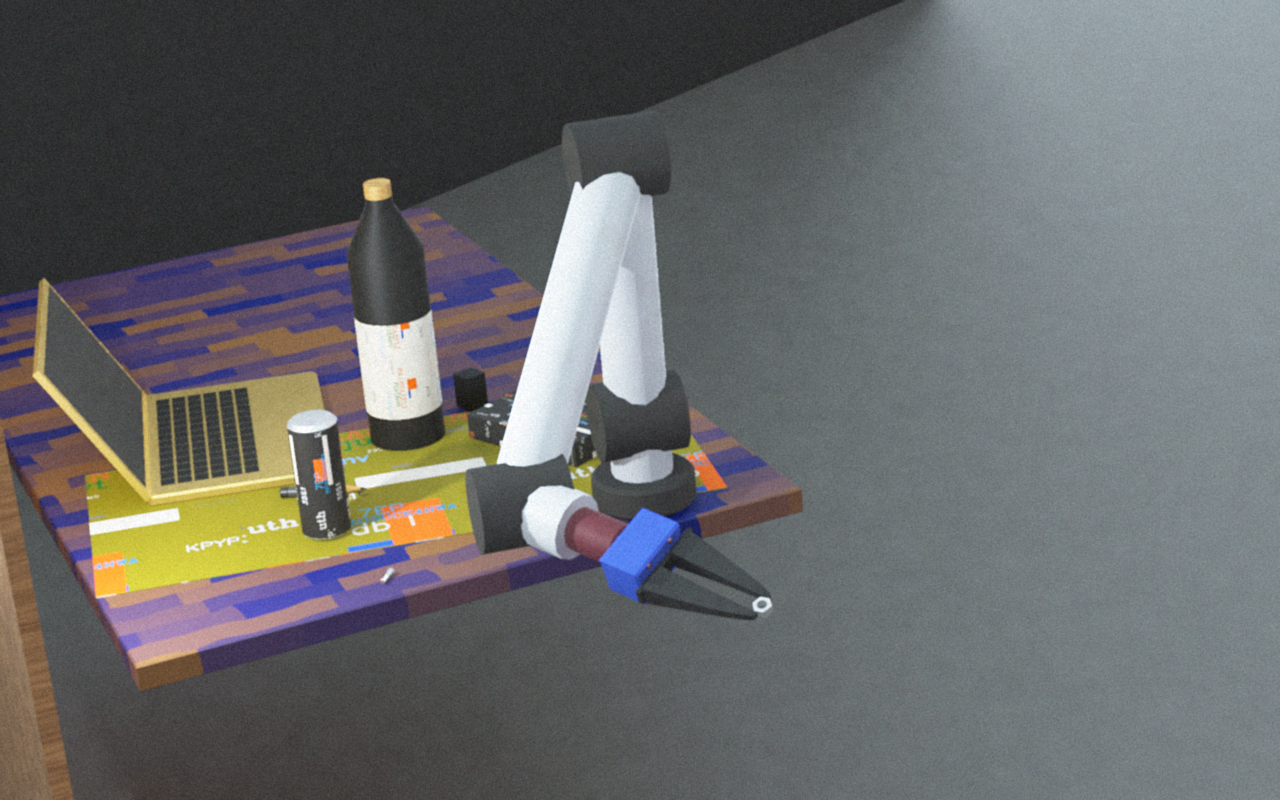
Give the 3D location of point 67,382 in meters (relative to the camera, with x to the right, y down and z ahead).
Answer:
(-0.639, -0.020, 2.800)

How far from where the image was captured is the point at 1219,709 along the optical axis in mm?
3567

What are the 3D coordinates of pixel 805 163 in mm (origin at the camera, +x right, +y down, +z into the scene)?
(400, -572, 6072)

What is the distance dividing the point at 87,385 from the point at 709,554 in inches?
35.07

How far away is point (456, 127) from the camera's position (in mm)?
6068

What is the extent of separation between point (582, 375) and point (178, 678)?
50.0cm

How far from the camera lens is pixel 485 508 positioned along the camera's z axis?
2396mm

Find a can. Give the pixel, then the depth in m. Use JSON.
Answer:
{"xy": [319, 475], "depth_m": 2.658}

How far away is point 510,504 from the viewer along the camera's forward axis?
7.877 ft

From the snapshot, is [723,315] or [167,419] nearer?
[167,419]

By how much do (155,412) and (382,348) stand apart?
355 mm

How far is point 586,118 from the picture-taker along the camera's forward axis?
643.6cm

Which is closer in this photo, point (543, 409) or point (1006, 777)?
point (543, 409)

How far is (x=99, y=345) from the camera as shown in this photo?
119.66 inches

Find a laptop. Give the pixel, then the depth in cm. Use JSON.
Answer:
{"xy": [169, 425], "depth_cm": 299.2}

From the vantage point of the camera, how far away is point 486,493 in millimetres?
2401

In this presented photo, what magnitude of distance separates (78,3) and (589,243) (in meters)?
2.916

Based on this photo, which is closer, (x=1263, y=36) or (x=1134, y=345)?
(x=1134, y=345)

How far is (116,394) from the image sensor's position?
2.960m
